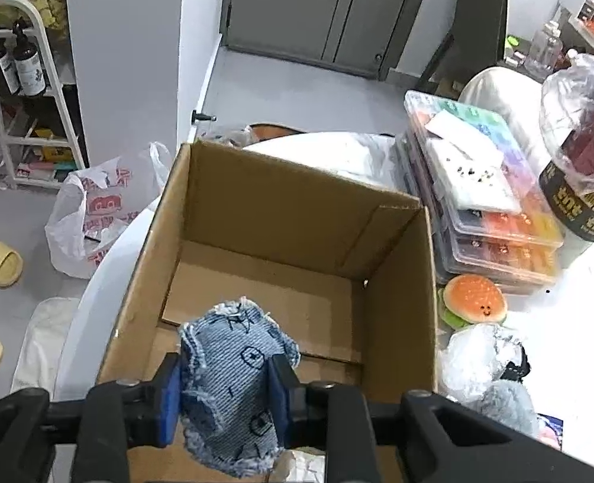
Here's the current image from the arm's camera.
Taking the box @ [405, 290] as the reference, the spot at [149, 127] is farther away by 0.75 m.
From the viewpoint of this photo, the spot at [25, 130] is 0.99 m away.
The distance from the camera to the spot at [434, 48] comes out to 1.76 m.
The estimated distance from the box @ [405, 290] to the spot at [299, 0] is 1.71 m.
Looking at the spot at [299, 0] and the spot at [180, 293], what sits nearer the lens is the spot at [180, 293].
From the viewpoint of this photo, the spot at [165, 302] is 0.28 m away.
